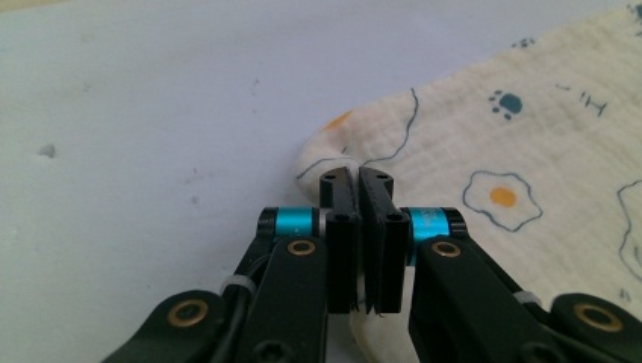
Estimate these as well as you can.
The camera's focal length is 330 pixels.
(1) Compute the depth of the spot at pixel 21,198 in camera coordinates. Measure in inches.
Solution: 4.4 in
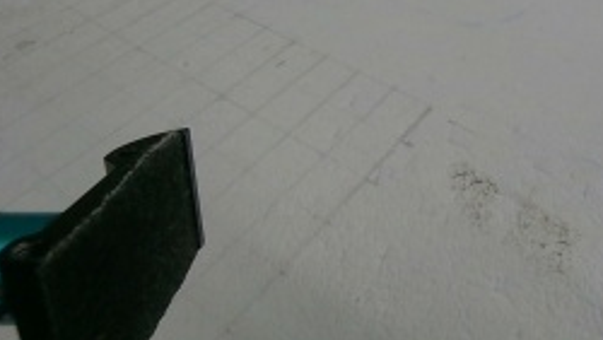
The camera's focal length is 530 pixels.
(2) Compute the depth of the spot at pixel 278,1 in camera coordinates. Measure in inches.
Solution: 11.0 in
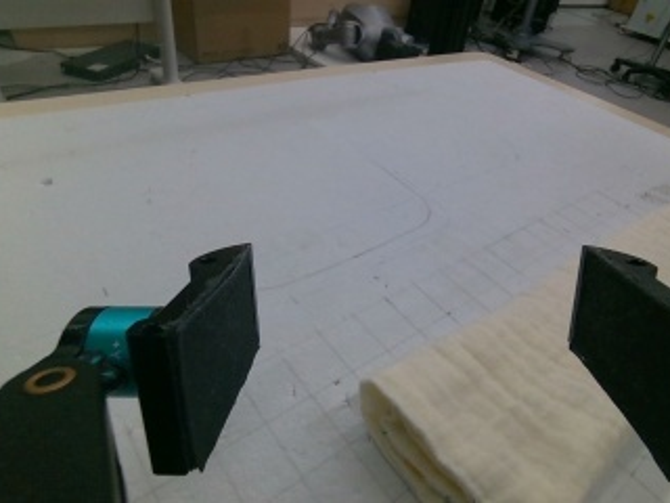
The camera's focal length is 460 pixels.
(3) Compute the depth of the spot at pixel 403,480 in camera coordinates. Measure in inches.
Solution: 6.0 in
